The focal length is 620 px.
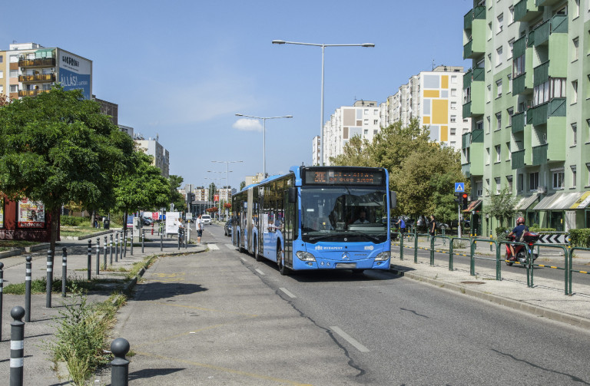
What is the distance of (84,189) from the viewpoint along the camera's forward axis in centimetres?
1140

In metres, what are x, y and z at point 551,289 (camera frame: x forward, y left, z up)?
(13.27, -5.50, -2.08)

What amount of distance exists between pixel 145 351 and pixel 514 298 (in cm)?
735

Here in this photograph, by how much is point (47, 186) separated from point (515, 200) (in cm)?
3163

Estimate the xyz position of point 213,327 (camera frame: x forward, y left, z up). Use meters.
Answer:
(9.29, 1.23, -2.02)

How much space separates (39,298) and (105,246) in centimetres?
706

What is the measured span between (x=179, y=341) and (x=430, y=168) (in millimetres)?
43792

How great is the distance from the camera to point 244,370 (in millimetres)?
6582

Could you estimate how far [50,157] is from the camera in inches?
436

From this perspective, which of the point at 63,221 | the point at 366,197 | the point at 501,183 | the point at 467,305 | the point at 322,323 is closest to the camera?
the point at 322,323

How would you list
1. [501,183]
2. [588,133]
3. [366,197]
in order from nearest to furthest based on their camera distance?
[366,197] < [588,133] < [501,183]

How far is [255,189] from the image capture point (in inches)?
979

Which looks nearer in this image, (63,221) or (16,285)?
(16,285)

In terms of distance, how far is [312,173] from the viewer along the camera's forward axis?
16203 mm

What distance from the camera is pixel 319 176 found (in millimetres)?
16203

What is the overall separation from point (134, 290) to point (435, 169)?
1585 inches

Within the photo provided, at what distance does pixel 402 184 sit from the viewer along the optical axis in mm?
49219

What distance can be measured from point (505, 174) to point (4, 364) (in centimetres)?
4453

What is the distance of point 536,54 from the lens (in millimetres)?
41250

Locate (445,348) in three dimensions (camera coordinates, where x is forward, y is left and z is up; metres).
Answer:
(7.68, -1.86, -1.94)

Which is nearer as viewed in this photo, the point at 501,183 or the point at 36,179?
the point at 36,179

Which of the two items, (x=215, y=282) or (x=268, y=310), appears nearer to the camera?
(x=268, y=310)

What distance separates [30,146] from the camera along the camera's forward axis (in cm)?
1133
